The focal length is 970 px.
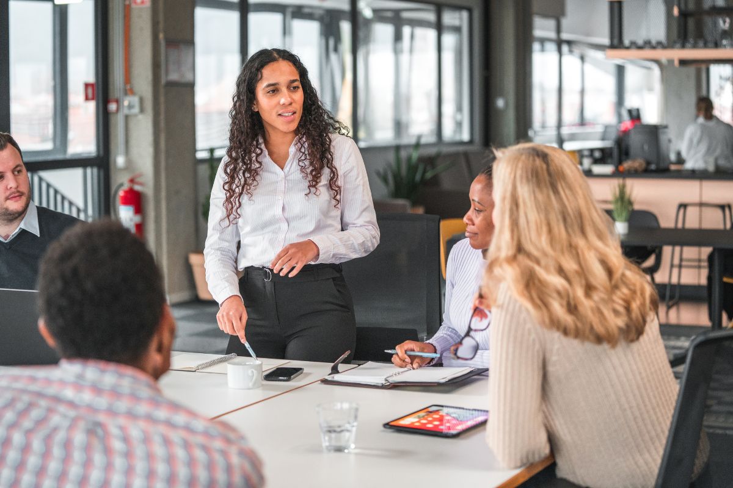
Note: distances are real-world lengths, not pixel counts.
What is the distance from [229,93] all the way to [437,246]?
5649mm

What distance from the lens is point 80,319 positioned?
110 centimetres

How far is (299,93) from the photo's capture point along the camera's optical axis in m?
2.92

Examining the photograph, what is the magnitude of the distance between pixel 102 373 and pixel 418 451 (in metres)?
0.93

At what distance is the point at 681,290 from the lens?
813 cm

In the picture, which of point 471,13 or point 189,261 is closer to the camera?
point 189,261

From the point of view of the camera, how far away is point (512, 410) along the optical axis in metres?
1.80

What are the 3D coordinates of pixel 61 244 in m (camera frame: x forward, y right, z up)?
(1.12, -0.35, 0.00)

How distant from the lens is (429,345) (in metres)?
2.70

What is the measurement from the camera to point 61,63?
23.1ft

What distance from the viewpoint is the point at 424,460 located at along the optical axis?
5.96ft

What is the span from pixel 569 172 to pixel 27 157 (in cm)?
559

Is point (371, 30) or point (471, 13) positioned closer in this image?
point (371, 30)

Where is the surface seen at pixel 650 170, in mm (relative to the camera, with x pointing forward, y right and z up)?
(8922, 2613, 678)

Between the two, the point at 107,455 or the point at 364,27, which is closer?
the point at 107,455

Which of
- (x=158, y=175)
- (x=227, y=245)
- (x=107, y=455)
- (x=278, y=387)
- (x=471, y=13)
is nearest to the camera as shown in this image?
(x=107, y=455)

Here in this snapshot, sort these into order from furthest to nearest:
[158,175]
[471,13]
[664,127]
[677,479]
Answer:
1. [471,13]
2. [664,127]
3. [158,175]
4. [677,479]

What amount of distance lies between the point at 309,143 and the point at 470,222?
58 centimetres

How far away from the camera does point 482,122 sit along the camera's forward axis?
13.0 meters

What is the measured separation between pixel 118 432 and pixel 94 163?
6597mm

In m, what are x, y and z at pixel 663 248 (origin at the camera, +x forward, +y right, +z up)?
(8.02, 2.46, -0.04)

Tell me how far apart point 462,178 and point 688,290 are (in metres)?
3.75

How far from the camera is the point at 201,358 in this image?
2762mm
